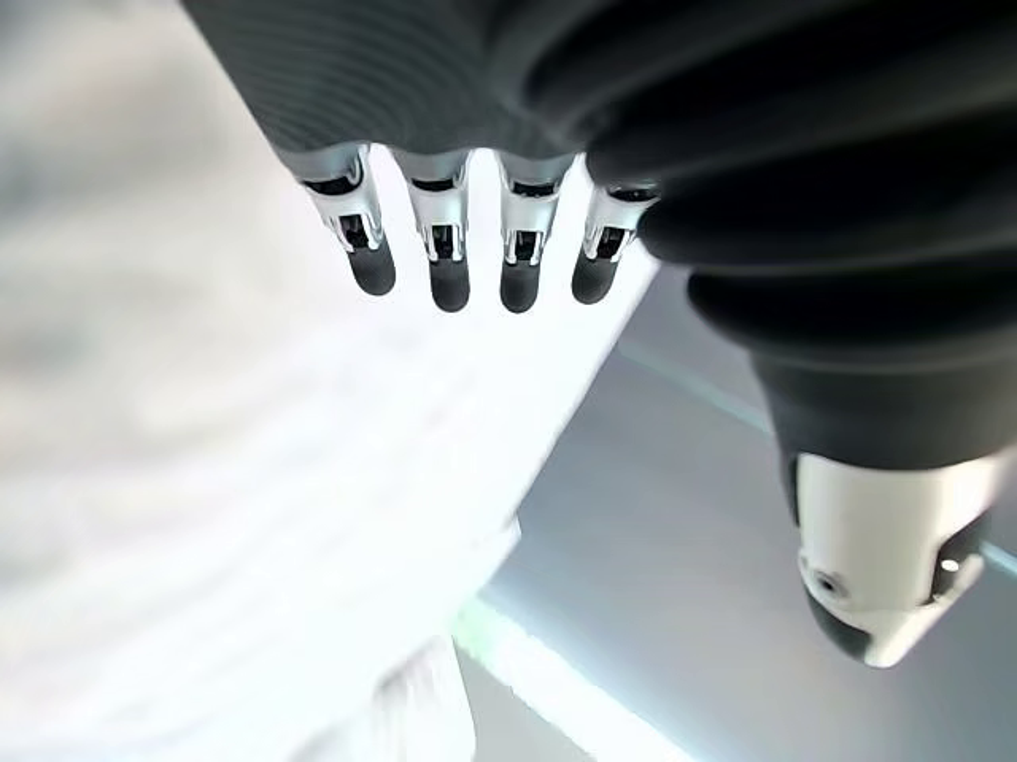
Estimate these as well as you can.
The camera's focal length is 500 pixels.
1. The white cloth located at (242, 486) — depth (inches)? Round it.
12
